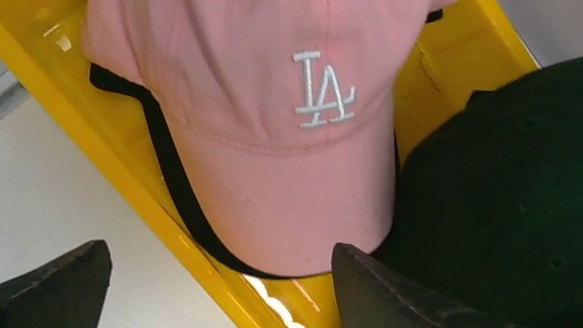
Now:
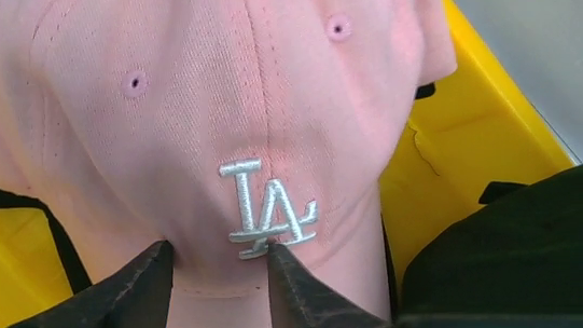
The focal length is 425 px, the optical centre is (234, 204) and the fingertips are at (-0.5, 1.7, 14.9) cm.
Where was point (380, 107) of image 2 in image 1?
[401, 21]
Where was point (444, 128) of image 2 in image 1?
[444, 49]
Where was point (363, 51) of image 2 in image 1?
out of view
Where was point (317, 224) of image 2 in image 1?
[354, 105]
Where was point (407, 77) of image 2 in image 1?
[422, 0]
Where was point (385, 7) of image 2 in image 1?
out of view
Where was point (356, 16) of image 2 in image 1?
out of view
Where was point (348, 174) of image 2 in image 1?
[377, 68]
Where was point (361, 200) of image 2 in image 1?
[383, 90]
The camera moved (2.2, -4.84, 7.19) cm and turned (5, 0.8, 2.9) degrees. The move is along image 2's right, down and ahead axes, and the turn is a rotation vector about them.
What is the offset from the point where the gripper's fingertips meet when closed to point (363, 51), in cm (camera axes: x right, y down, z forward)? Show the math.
In image 1: out of view, so can't triangulate
Depth by eye ≈ 13.5 cm
Right of the camera = (x - centre x) * depth / focal length = (363 - 234) * 13.5 / 425 = 4.1 cm
Down from the camera = (y - centre y) * depth / focal length = (51 - 204) * 13.5 / 425 = -4.9 cm
Offset = (right, down, depth) - fingertips = (4.1, -4.9, 13.5) - (-0.5, 1.7, 14.9) = (4.6, -6.6, -1.4) cm
Between the fingers? no
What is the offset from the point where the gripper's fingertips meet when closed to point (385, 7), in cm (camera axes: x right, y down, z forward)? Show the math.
In image 1: out of view, so can't triangulate
Depth by eye ≈ 13.6 cm
Right of the camera = (x - centre x) * depth / focal length = (385 - 234) * 13.6 / 425 = 4.8 cm
Down from the camera = (y - centre y) * depth / focal length = (7 - 204) * 13.6 / 425 = -6.3 cm
Offset = (right, down, depth) - fingertips = (4.8, -6.3, 13.6) - (-0.5, 1.7, 14.9) = (5.3, -8.0, -1.3) cm
Between the fingers? no
